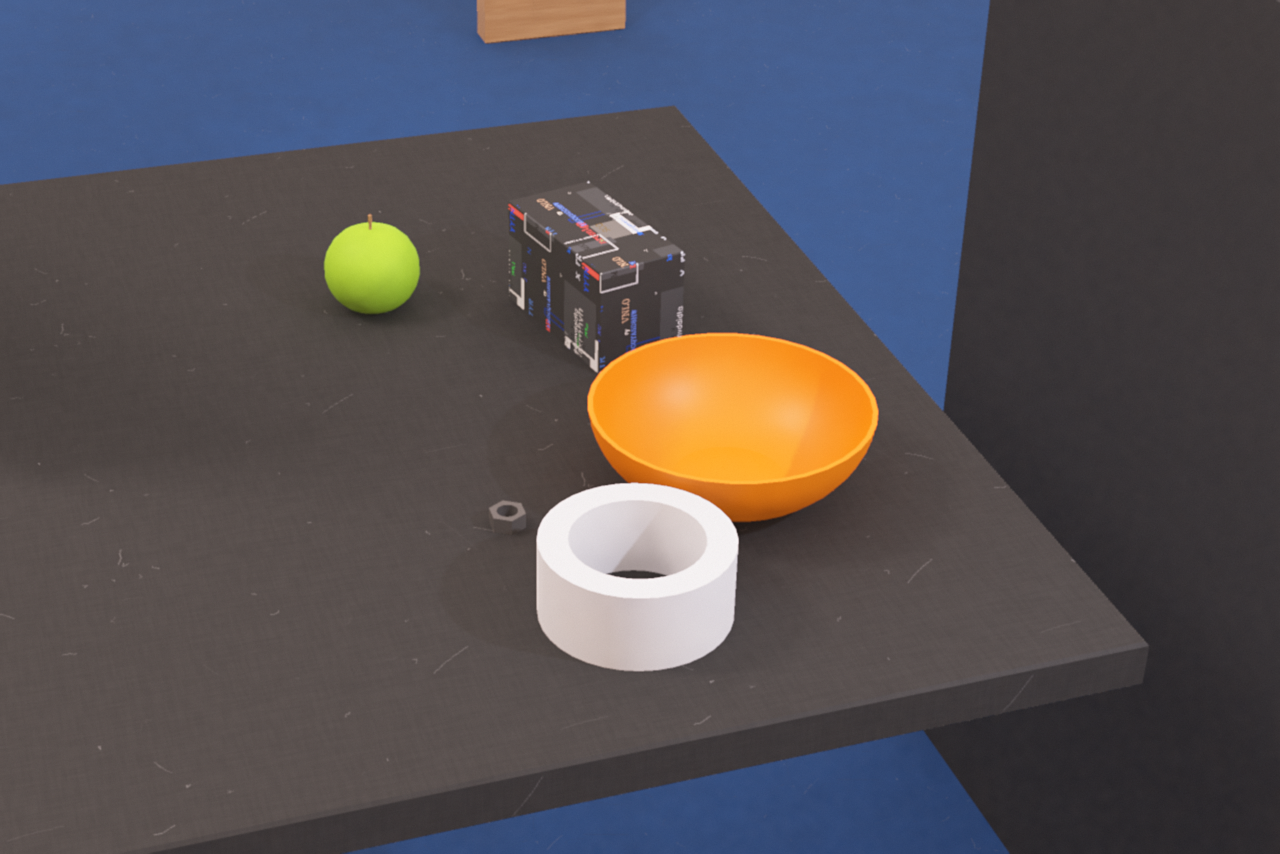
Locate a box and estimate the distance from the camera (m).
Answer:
(593,273), 1.409 m

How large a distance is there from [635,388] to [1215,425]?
1.698ft

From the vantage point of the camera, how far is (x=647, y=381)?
136.5cm

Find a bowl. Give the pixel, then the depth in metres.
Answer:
(733, 421), 1.375 metres

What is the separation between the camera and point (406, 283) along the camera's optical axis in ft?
4.86

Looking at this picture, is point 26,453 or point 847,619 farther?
point 26,453

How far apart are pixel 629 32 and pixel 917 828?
205.6 centimetres

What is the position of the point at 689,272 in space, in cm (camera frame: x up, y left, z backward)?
(11.0, -3.5, -156.6)

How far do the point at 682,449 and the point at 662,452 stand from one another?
0.01 meters

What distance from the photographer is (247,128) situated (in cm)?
347.7

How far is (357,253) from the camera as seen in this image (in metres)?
1.47

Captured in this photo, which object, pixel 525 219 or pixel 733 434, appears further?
pixel 525 219

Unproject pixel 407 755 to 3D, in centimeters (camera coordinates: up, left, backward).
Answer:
(-16.6, 11.7, -111.4)

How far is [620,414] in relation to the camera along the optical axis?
1345mm

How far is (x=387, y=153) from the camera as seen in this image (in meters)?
1.72

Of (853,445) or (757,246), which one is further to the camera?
(757,246)

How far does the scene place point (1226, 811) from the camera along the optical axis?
1.71 meters

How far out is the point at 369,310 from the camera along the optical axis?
1.48m

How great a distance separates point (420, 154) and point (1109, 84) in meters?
0.54
